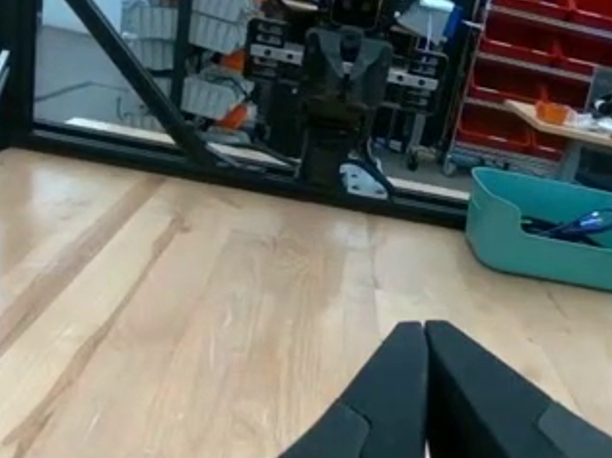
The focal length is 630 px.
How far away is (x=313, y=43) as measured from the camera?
545mm

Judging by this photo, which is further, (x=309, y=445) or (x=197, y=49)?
(x=197, y=49)

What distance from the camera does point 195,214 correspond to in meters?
0.652

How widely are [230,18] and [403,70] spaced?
1935 mm

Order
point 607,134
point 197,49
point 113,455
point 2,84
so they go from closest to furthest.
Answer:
point 113,455 → point 2,84 → point 607,134 → point 197,49

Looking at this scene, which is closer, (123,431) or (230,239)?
(123,431)

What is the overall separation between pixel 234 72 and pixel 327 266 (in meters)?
2.110

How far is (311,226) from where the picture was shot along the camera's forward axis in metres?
0.677

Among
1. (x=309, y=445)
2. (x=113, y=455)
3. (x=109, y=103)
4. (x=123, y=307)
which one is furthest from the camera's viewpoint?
(x=109, y=103)

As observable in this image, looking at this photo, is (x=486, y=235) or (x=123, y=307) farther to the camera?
(x=486, y=235)

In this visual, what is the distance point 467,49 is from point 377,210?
9.782 feet

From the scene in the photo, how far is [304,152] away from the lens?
0.747 metres

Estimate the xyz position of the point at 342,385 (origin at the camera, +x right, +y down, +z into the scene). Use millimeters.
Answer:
(25, 101, 408)

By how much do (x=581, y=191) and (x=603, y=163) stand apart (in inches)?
85.28

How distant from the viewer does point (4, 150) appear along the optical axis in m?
0.742

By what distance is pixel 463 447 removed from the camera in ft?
0.251

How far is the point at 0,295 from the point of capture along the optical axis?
1.468 feet

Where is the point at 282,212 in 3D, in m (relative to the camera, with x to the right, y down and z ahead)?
(-0.024, -0.018, 0.701)

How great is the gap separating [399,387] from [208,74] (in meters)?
2.550

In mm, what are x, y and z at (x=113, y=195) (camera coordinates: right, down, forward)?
(-194, -34, 666)

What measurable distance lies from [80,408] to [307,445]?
0.320m

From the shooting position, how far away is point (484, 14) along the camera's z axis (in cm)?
339.0

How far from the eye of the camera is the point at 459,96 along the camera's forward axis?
347.4 cm
